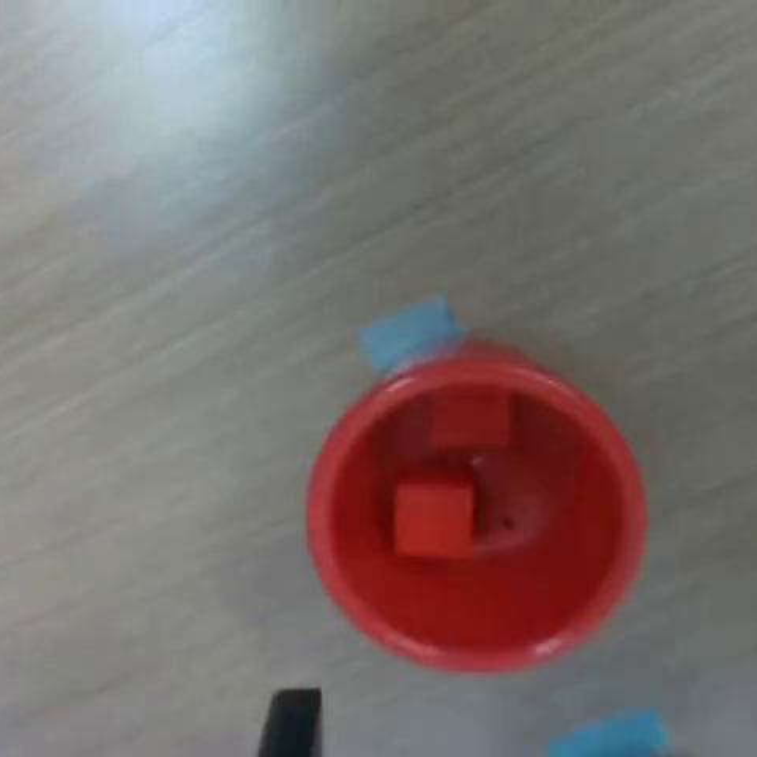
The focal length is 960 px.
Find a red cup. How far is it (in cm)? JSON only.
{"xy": [477, 426], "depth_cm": 31.7}
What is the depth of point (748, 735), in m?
0.367
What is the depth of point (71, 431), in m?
0.344
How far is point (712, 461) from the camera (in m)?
0.337
